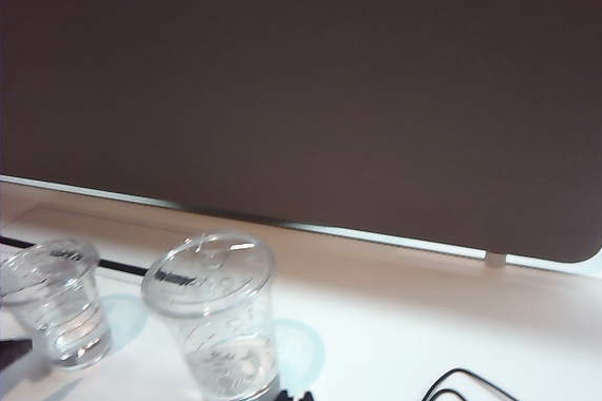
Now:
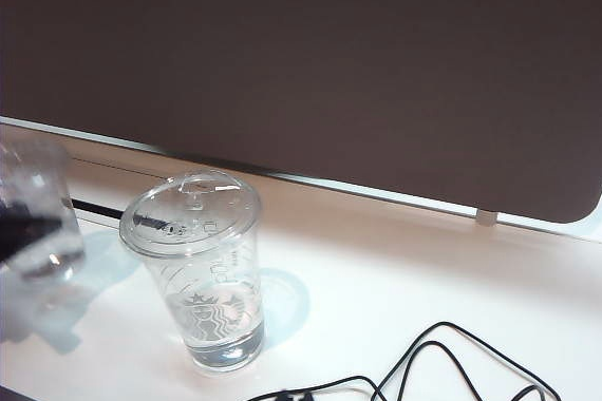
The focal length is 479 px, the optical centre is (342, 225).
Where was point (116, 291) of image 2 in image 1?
[136, 348]
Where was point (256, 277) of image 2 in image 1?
[271, 329]
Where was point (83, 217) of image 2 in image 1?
[104, 275]
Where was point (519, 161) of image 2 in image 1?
[522, 206]
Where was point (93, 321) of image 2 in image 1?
[114, 378]
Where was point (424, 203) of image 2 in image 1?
[433, 247]
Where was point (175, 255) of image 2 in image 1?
[193, 316]
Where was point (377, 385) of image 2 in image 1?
out of view
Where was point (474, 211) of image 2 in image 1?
[483, 254]
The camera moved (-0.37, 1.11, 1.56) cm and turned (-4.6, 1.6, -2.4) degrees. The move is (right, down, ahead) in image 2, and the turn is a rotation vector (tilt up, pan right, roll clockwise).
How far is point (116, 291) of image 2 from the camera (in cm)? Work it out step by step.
Match in image 1: (136, 348)
Lens distortion: small
Without the rotation = (136, 348) rotated by (4.6, -1.6, 2.4) degrees = (119, 300)
Disparity in y = 300 − 291 = 9 px, too small to triangulate
Depth by eye ≈ 48.3 cm
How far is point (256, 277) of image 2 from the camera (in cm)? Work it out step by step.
Match in image 1: (271, 329)
Lens distortion: small
Without the rotation = (271, 329) rotated by (4.6, -1.6, 2.4) degrees = (255, 286)
Disparity in y = 286 − 277 = 9 px, too small to triangulate
Depth by eye ≈ 37.3 cm
